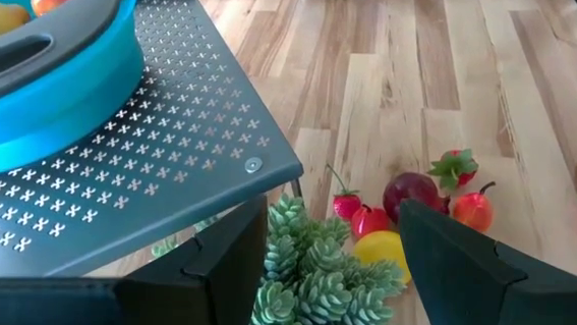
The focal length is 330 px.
In this picture, how far from the camera is the surface at (468, 132)? [mm] Format: JSON
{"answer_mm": 349}
How far does the camera sit from the surface at (442, 220)? [mm] Format: JSON
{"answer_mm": 85}
Quick one: depth of the surface at (240, 179)? [mm] Format: JSON
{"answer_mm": 177}
quick check: the surface at (8, 94) or the surface at (494, 112) closer to cam? Format: JSON
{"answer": "surface at (8, 94)"}
Which is closest to the camera between the surface at (514, 52) and the surface at (228, 50)? Format: JSON
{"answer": "surface at (228, 50)"}
Straight-line distance, the surface at (442, 220) to the surface at (240, 179)? [mm] Format: JSON
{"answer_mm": 113}
